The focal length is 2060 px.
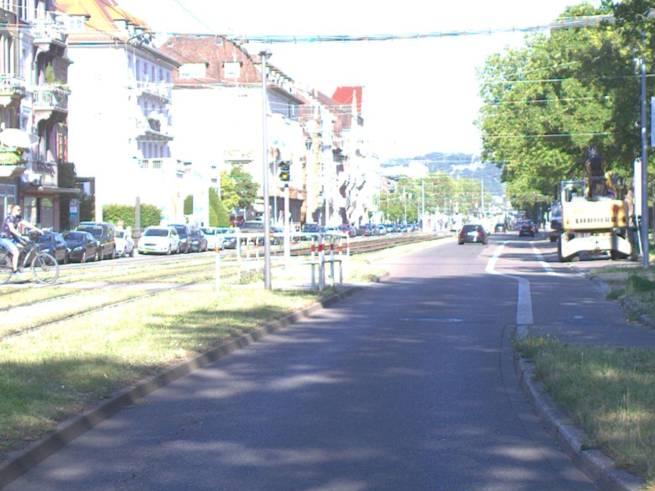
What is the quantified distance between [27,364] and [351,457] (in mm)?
5522

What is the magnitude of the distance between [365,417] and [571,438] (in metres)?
2.09

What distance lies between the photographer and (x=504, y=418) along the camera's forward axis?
16610 millimetres

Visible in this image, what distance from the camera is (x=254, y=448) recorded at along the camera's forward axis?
563 inches

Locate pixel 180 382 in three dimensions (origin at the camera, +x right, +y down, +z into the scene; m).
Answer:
(-1.37, 1.27, 19.18)

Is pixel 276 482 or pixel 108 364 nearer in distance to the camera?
pixel 276 482

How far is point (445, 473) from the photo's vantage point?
1295cm

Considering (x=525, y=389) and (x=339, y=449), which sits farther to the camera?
(x=525, y=389)

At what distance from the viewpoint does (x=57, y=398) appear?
51.1 ft

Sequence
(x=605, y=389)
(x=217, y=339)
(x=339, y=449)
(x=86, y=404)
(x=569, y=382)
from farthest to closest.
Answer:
1. (x=217, y=339)
2. (x=569, y=382)
3. (x=605, y=389)
4. (x=86, y=404)
5. (x=339, y=449)

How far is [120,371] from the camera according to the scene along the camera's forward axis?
1832 cm

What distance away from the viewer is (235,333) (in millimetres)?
24675

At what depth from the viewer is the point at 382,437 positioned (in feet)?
49.2

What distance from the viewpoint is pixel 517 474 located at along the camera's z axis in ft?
42.6

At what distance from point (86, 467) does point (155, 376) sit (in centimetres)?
548

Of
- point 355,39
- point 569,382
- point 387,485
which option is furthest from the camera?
point 355,39

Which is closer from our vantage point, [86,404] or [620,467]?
[620,467]

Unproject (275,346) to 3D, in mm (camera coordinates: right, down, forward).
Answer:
(-635, 1212, 24918)

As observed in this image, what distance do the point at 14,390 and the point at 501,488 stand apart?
4.96m

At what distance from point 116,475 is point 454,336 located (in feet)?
49.4

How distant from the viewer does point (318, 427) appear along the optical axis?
15749 millimetres

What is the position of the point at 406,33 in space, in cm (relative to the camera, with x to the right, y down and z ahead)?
(231, -619, 6031)

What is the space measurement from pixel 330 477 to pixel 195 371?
7.60m
